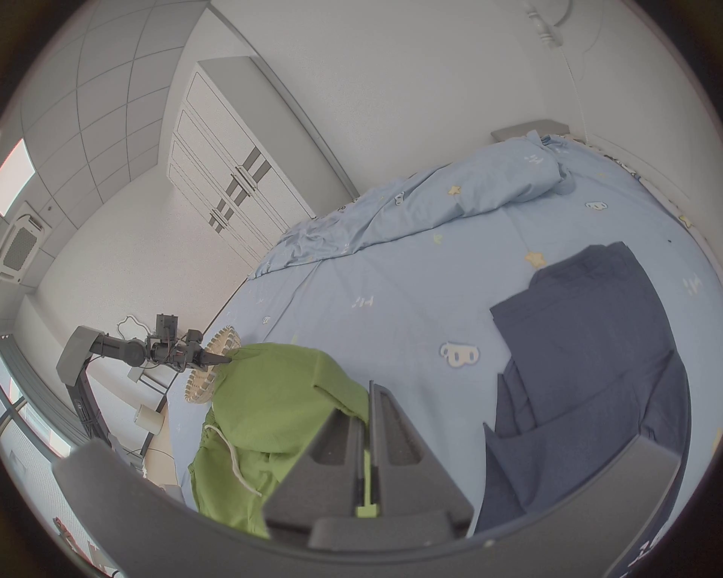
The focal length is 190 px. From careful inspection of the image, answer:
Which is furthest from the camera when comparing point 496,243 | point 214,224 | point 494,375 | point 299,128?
point 214,224

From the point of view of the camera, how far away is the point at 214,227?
1.915 meters

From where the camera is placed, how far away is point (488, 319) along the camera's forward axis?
0.238m

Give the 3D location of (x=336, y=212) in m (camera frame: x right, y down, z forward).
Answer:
(-0.137, -0.431, 1.043)

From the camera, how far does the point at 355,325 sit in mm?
377

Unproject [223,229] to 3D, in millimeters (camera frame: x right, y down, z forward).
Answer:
(-1555, -684, 1883)

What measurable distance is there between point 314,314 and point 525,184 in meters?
0.585

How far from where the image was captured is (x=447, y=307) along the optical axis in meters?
0.291

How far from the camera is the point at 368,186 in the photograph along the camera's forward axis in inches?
59.66

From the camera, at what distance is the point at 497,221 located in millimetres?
354

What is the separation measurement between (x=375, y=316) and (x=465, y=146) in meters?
1.337

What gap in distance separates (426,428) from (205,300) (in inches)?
123.48

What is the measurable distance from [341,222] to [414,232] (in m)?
0.316

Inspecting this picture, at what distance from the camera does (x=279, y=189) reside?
1233 millimetres

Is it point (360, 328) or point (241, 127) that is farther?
point (241, 127)

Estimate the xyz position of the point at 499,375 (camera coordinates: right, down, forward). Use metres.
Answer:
(0.160, 0.098, 0.183)

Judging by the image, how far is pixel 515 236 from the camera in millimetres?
299

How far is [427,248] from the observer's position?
16.73 inches

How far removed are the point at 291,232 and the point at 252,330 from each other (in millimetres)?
744

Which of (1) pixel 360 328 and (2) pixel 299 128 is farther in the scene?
(2) pixel 299 128

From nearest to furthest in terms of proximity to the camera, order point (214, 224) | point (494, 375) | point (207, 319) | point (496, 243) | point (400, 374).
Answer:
point (494, 375), point (400, 374), point (496, 243), point (214, 224), point (207, 319)

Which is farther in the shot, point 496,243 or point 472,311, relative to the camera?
point 496,243

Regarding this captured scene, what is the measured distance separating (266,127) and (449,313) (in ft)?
5.105
